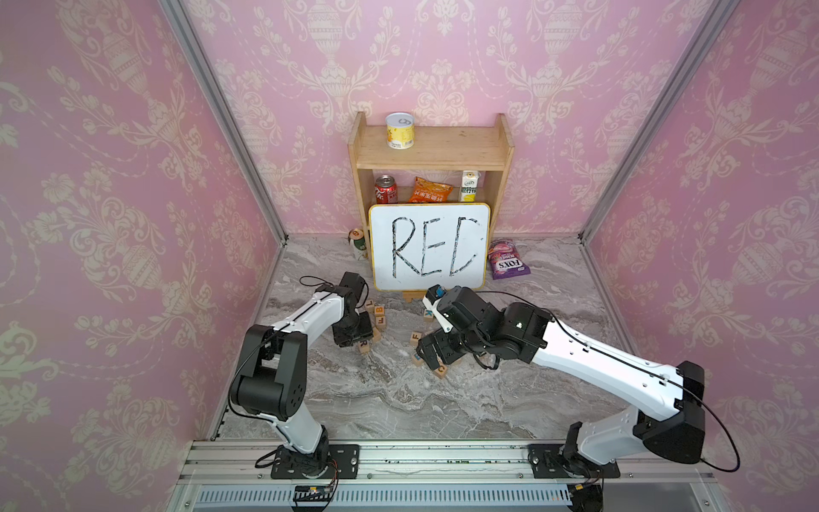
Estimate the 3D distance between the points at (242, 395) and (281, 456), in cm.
39.5
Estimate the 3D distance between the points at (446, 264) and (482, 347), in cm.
45.6
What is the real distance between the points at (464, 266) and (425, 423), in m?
0.46
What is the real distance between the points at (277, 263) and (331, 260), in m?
0.23
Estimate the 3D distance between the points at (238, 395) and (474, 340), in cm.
38.1
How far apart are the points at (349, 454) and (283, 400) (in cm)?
39.5
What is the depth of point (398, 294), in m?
1.05
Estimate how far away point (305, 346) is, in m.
0.50
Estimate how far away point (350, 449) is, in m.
0.77
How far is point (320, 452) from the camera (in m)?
0.67
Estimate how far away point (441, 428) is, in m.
0.81
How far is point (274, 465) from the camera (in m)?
0.75
